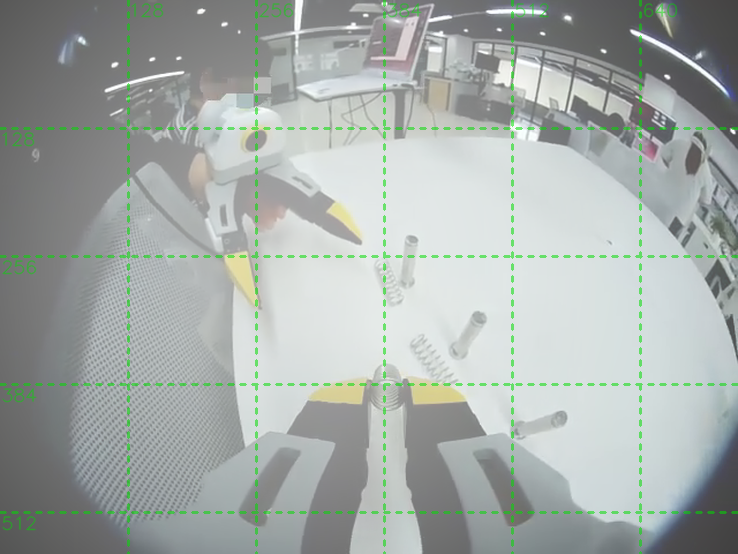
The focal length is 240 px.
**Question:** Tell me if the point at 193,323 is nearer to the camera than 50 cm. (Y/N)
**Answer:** Y

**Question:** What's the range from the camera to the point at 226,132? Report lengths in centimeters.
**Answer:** It's roughly 14.9 cm from the lens.

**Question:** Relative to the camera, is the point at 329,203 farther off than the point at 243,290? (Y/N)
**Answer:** Y

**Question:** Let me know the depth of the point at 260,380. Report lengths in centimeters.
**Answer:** It's roughly 18.2 cm from the lens.

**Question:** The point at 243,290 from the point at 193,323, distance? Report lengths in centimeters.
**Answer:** Around 8.9 cm, point to point.

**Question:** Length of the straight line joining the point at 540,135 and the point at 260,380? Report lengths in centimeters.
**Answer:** I get 471.5 cm.

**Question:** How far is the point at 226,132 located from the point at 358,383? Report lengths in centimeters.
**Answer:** About 20.9 cm, straight-line.

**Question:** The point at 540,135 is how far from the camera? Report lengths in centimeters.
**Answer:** Around 299.4 cm.

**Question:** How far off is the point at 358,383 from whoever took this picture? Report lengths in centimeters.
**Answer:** Looks like 10.3 cm.

